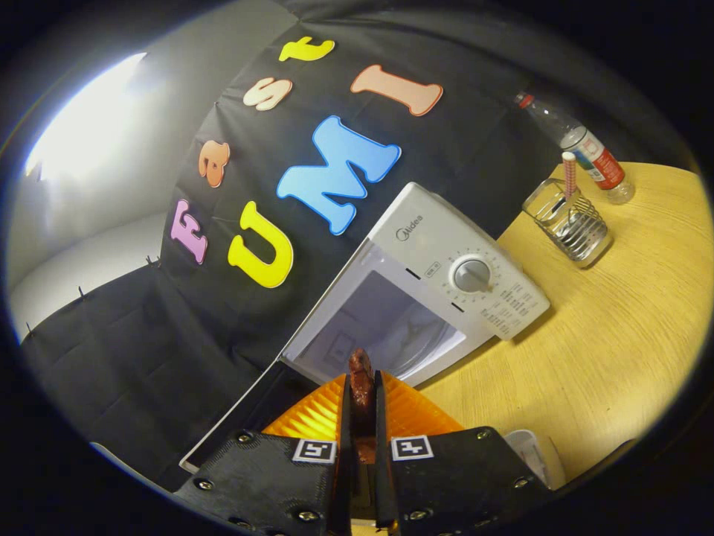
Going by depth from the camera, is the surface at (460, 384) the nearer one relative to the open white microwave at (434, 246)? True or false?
False
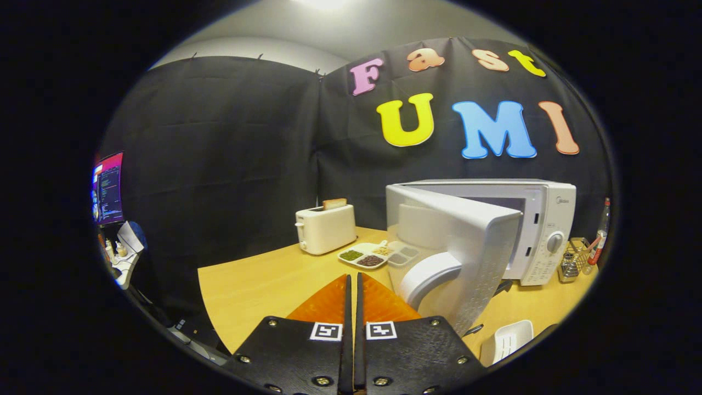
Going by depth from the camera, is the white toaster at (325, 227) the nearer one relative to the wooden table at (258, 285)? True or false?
False
